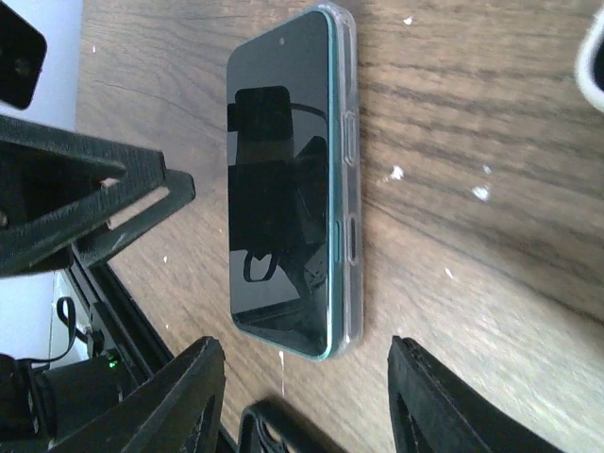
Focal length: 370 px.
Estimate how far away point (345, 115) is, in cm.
14.7
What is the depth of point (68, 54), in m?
0.472
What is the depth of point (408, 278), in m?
0.144
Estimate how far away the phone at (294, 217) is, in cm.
16.3
